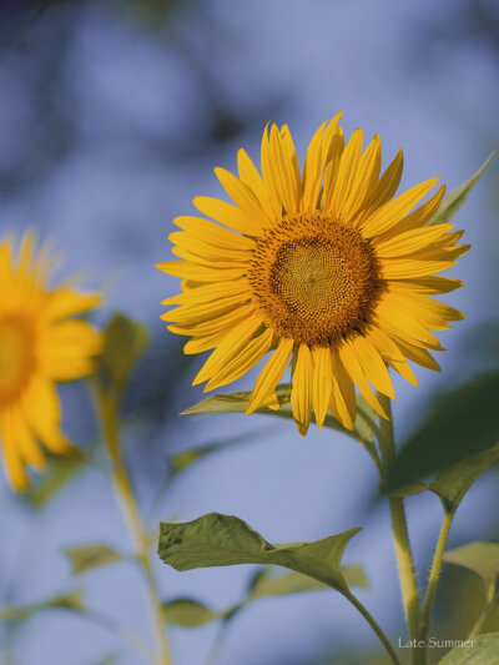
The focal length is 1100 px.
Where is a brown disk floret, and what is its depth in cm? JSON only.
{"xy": [313, 278], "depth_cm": 57.3}
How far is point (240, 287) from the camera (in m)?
0.57
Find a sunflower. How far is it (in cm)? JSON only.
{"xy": [314, 276], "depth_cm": 57.3}
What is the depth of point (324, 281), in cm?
56.9
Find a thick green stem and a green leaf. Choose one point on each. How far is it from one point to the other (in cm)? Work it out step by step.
Thick green stem: pixel (401, 533), depth: about 52.1 cm
Green leaf: pixel (248, 548), depth: about 49.4 cm
Difference across the image: about 7.2 cm
Depth difference = 52.1 - 49.4 = 2.7 cm
Straight-line distance = sqrt(difference across the image^2 + depth difference^2) = sqrt(7.2^2 + 2.7^2) = 7.7 cm
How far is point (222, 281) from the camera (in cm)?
56.8
